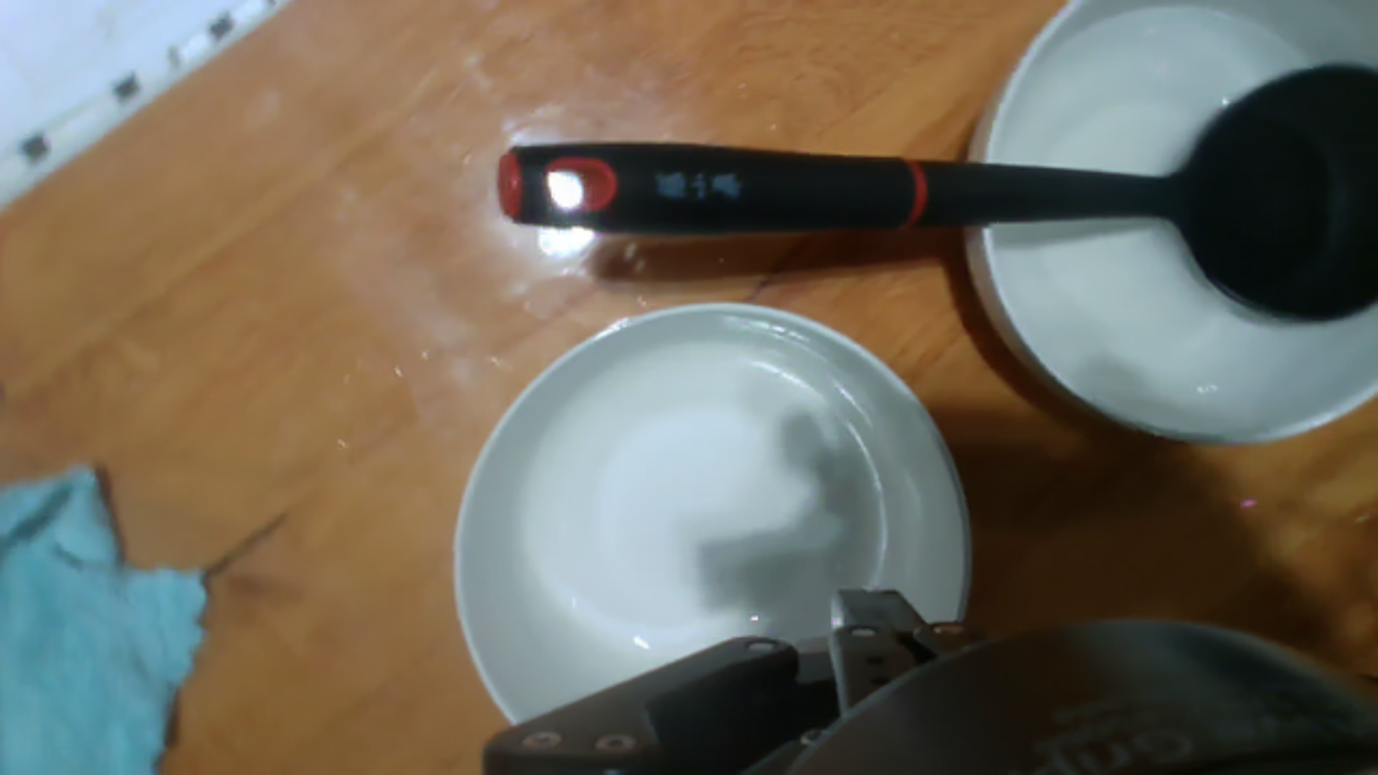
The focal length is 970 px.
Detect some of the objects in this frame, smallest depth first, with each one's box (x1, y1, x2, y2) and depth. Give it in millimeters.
black ladle: [497, 65, 1378, 321]; 391 mm
white bowl: [969, 0, 1378, 443]; 409 mm
white bowl: [454, 306, 969, 721]; 413 mm
teal cloth: [0, 469, 207, 775]; 414 mm

